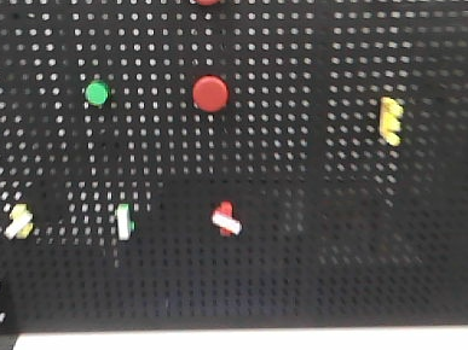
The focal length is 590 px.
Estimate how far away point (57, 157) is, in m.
0.716
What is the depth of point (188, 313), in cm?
81.8
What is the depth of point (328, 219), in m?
0.756
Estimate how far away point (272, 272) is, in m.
0.791
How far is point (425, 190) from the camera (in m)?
0.747
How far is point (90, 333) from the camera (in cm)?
82.5
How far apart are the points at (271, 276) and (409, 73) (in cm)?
30.5
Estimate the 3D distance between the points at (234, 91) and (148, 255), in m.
0.238
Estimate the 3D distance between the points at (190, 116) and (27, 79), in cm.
18.9
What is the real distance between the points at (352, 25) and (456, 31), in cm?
12.0
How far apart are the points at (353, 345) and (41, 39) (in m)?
0.544
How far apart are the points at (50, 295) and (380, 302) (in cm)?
44.8
